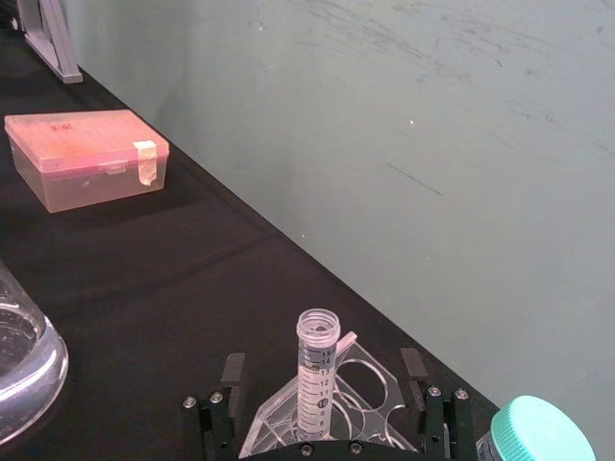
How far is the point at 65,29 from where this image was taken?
0.513 meters

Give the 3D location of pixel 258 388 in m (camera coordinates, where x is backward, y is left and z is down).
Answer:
(-0.260, 0.033, 0.109)

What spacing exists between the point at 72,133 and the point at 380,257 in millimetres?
594

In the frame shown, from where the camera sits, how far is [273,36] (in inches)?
30.97

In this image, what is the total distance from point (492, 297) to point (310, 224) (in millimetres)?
411

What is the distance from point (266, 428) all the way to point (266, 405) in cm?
1.2

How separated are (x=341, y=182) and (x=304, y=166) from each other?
4.05 inches

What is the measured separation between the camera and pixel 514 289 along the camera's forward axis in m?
0.629

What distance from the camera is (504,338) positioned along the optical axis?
66.8 cm

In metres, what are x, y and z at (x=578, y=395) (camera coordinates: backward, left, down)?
(-0.616, -0.447, 0.270)

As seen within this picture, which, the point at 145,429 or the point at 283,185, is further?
the point at 283,185

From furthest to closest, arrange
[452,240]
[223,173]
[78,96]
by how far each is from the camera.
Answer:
1. [223,173]
2. [452,240]
3. [78,96]

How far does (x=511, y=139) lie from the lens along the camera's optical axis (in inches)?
22.16

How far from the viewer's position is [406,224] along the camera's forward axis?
0.722 meters

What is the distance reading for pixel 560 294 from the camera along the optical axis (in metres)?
0.585

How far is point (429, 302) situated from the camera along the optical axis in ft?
2.445

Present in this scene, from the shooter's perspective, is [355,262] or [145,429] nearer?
[145,429]
